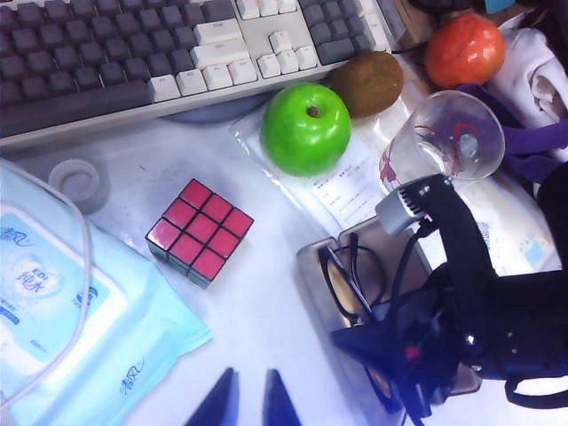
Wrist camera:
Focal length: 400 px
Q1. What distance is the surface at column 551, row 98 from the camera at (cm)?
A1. It's about 41.6 cm away.

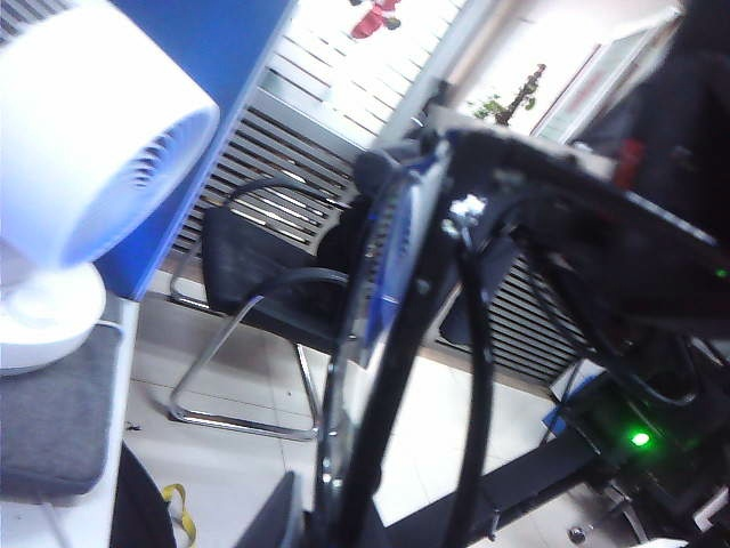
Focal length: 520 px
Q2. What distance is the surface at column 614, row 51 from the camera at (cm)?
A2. It's about 225.7 cm away.

